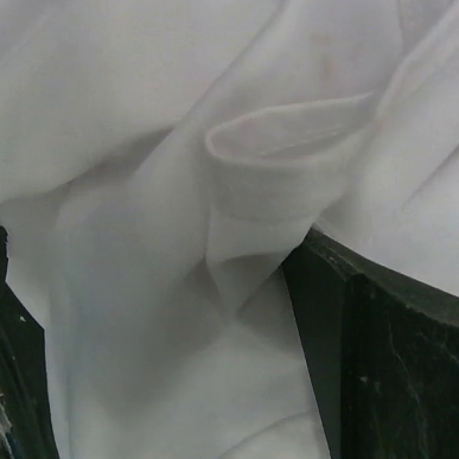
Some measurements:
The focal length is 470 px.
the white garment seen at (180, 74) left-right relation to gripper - right
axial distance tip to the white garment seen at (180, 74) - 29 millimetres
